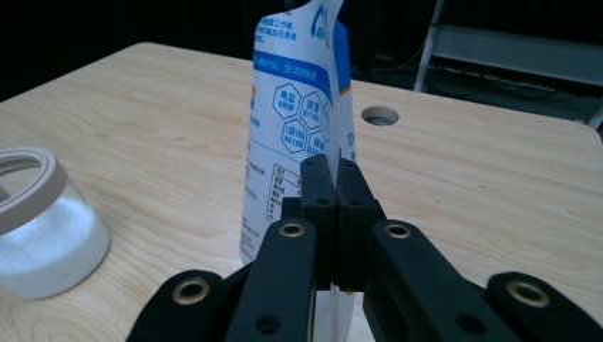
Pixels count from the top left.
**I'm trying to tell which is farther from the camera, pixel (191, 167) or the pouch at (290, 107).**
Pixel (191, 167)

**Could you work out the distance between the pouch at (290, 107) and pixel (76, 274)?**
About 23.8cm

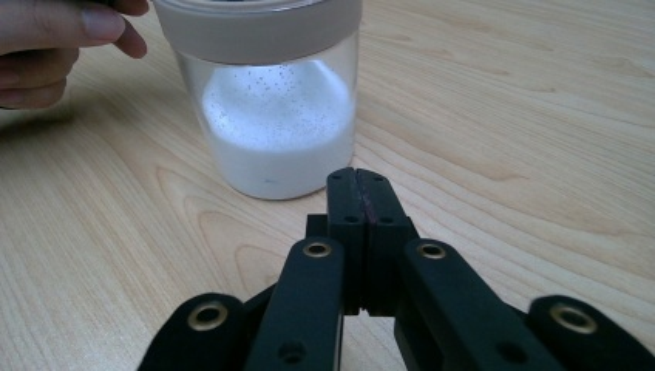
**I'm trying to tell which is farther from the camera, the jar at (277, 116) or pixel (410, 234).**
The jar at (277, 116)

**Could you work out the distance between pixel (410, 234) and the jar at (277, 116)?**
About 7.3cm

